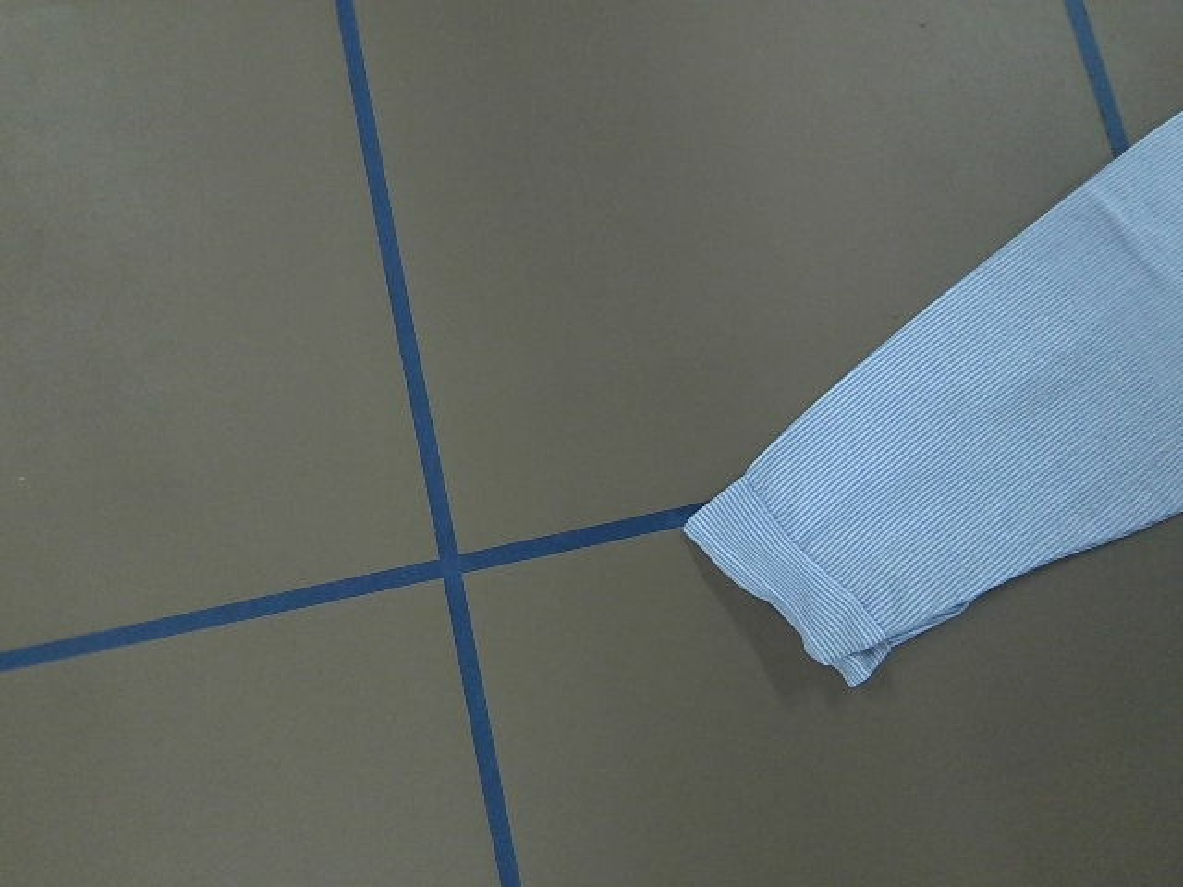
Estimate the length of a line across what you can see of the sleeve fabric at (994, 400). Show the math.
Physical size: about 14.8 cm
Edges: (923, 310), (1106, 541)
Size in pixels = sqrt((1106 - 923)^2 + (541 - 310)^2) = 295 px
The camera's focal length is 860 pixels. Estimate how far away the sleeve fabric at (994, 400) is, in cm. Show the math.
Distance = focal length * physical size / size in pixels = 860 * 14.8 / 295 = 43.1 cm
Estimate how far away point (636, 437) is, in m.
0.453
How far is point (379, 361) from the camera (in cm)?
46.2
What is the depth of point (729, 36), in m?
0.479
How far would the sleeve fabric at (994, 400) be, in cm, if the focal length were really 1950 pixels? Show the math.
Distance = focal length * physical size / size in pixels = 1950 * 14.8 / 295 = 97.8 cm
